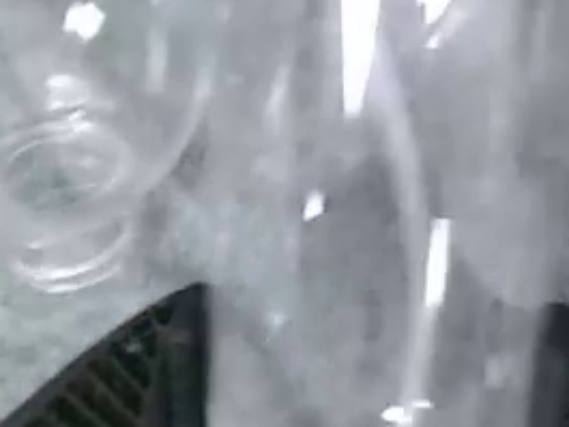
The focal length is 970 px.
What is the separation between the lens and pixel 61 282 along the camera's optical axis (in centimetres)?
14.3

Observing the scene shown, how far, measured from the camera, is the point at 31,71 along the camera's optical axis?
0.13 m

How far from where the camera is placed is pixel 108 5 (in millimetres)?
128

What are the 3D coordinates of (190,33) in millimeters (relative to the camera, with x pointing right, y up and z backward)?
(-12, 24, -127)

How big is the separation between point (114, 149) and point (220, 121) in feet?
0.06

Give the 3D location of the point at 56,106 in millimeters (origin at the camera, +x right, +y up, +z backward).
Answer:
(-31, 15, -134)

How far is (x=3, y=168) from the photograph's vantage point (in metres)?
0.14

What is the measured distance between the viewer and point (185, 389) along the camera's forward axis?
0.12 metres

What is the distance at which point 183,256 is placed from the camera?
0.457ft

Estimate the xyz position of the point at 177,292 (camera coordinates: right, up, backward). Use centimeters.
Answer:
(-1.5, -1.1, -13.4)

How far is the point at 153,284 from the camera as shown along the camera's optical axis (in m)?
0.14

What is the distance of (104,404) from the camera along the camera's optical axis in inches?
4.33

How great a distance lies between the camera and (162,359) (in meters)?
0.12
